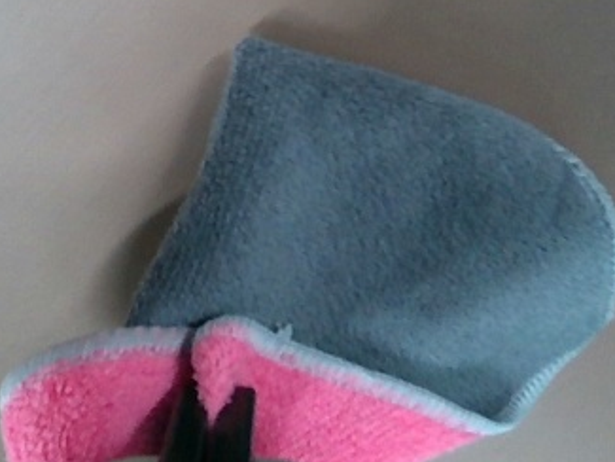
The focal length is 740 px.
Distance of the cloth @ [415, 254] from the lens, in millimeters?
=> 187 mm
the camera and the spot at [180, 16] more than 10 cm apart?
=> yep
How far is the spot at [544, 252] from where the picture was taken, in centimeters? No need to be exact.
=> 19 cm
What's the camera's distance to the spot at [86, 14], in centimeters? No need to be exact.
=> 17 cm
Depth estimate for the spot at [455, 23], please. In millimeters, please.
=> 187 mm
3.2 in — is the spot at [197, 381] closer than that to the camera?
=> nope
